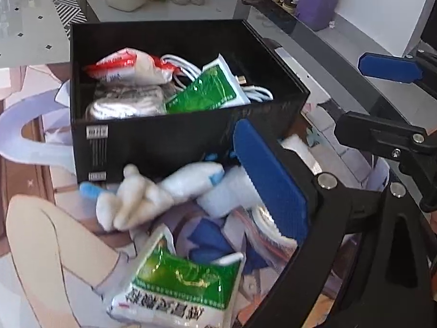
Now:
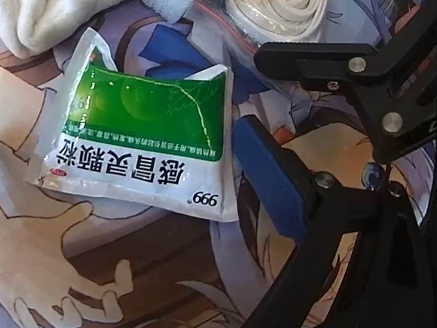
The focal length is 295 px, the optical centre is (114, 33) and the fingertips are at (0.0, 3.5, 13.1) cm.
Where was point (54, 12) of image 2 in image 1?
[142, 211]
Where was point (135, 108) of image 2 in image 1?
[182, 278]
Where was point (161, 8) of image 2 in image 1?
[207, 208]
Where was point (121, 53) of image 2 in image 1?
[175, 235]
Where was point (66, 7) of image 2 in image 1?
[150, 210]
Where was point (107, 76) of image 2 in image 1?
[170, 258]
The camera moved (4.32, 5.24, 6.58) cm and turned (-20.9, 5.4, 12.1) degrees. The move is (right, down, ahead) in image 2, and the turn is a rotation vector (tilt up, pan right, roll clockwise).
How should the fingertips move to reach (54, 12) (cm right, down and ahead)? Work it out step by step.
In image 1: (142, 211)
Lens distortion: too large to triangulate
Depth by eye ≈ 12.5 cm
Right of the camera = (x - centre x) × depth / focal length = (54 - 114) × 12.5 / 295 = -2.5 cm
Down from the camera = (y - centre y) × depth / focal length = (12 - 33) × 12.5 / 295 = -0.9 cm
From the fingertips = (right, down, depth) - fingertips = (-2.5, -0.9, 12.5) - (0.0, 3.5, 13.1) = (-2.5, -4.4, -0.6) cm
Would closing now pinch that exact spot? no
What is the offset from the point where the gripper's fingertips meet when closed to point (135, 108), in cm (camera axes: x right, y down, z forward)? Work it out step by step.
In image 1: (182, 278)
Lens distortion: too large to triangulate
Depth by eye ≈ 10.8 cm
Right of the camera = (x - centre x) × depth / focal length = (135 - 114) × 10.8 / 295 = 0.8 cm
Down from the camera = (y - centre y) × depth / focal length = (108 - 33) × 10.8 / 295 = 2.7 cm
From the fingertips = (right, down, depth) - fingertips = (0.8, 2.7, 10.8) - (0.0, 3.5, 13.1) = (0.8, -0.8, -2.3) cm
Would closing now pinch that exact spot? maybe
